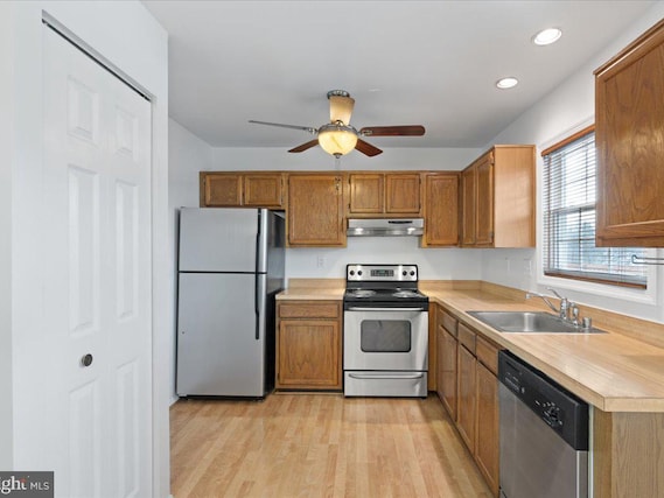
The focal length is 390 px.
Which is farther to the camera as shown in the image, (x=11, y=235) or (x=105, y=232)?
(x=105, y=232)

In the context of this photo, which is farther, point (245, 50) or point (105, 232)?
point (245, 50)

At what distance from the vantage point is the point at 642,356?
1548 millimetres

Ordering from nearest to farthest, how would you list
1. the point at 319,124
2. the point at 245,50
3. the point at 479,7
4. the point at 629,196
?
the point at 629,196 → the point at 479,7 → the point at 245,50 → the point at 319,124

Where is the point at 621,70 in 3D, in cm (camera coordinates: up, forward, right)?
(71, 148, 114)

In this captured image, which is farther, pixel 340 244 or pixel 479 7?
pixel 340 244

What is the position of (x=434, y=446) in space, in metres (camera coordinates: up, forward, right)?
(-1.37, 2.64, 0.71)

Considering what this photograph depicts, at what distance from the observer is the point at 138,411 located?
181cm

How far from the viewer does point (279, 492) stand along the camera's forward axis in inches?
85.7

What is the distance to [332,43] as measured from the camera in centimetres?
212

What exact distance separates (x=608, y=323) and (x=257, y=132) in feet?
10.5

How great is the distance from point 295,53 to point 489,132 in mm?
2255

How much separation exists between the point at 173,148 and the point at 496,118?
2845 millimetres

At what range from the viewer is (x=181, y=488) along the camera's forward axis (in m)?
2.24

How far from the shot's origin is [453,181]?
398 cm

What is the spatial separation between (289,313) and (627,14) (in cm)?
312

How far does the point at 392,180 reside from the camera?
401 cm

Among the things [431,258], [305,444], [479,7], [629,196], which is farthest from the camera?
[431,258]

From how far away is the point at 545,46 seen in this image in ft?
6.85

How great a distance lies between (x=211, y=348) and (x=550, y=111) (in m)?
3.31

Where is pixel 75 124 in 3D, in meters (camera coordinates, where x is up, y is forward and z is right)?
(0.45, 1.41, -0.92)

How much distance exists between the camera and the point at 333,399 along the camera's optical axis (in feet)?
11.5

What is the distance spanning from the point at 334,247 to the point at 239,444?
216cm
